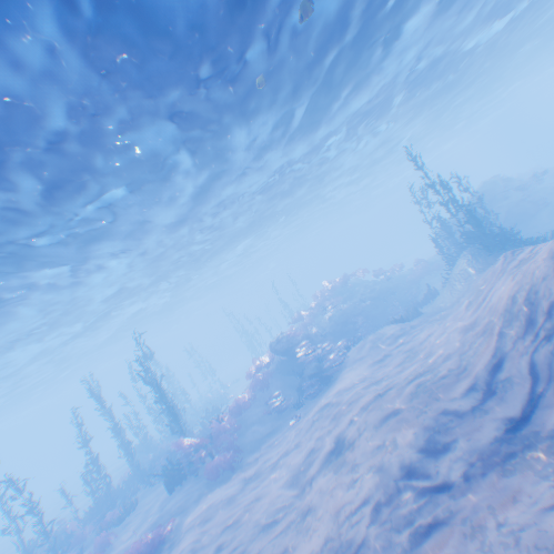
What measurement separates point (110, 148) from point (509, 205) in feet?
86.2

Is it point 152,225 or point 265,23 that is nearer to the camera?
point 265,23

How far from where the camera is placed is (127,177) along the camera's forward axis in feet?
45.2

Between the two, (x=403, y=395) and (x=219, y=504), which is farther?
(x=219, y=504)

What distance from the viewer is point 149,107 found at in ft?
35.5

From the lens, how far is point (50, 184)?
11586mm

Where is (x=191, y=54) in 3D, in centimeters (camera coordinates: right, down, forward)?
(-247, -644, 982)

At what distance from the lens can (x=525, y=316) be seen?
8566mm

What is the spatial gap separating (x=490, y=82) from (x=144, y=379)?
1647 inches

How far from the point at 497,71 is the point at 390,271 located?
2184 cm

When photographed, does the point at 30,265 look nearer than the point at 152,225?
Yes

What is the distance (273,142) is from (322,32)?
6849 mm

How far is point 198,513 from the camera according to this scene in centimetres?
1433

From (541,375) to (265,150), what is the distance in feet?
51.9

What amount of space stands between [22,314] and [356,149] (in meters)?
27.0

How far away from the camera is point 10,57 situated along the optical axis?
709 centimetres

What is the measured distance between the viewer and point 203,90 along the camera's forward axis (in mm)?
11556

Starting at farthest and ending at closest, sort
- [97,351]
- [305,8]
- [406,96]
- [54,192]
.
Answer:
[97,351], [406,96], [54,192], [305,8]

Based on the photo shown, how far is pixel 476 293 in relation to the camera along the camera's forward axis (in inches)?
522

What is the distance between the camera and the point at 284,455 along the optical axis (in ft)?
46.2

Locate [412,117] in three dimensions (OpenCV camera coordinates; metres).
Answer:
(11.82, -14.07, 30.42)

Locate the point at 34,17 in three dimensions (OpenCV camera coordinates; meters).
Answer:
(-4.81, -5.17, 6.65)

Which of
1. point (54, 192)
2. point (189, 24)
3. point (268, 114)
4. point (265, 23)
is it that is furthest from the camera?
point (268, 114)
